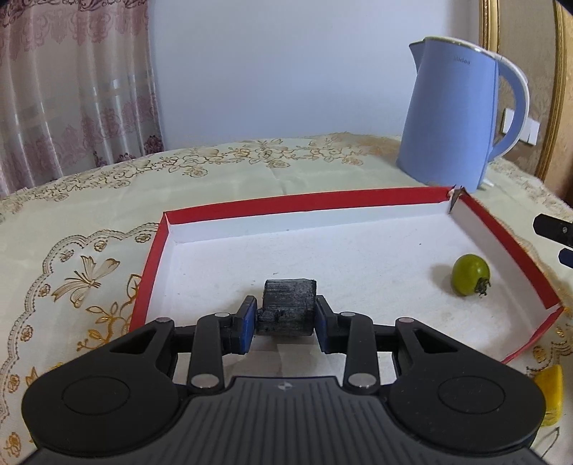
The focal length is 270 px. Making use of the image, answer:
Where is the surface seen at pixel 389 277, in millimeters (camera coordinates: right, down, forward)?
(87, 33, 208)

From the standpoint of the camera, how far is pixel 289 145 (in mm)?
471

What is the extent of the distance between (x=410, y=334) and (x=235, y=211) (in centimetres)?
18.8

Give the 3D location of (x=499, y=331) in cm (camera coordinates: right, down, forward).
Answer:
(17.4, 7.5, 15.5)

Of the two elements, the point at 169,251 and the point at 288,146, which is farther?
the point at 288,146

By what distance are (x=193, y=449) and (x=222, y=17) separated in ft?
3.728

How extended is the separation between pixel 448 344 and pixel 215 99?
1.115 meters

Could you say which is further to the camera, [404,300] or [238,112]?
[238,112]

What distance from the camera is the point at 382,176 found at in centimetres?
37.0

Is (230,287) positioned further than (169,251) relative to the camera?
No

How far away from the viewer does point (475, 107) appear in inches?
10.81

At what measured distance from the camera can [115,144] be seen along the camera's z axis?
0.885 m

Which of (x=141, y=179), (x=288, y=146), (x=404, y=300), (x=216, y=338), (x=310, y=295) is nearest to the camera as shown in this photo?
(x=216, y=338)

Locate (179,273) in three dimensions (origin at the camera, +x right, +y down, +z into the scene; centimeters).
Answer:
(-8.7, 2.9, 20.9)

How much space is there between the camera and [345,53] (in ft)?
2.498

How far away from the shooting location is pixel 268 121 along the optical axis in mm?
984

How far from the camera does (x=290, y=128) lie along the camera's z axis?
98.7 centimetres

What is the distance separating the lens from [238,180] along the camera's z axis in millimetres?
347

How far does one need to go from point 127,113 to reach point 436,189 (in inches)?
44.67

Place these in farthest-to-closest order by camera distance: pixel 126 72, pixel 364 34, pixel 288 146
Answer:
pixel 126 72, pixel 364 34, pixel 288 146

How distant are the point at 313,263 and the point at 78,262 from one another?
0.775 ft

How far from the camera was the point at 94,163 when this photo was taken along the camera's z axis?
0.785 metres
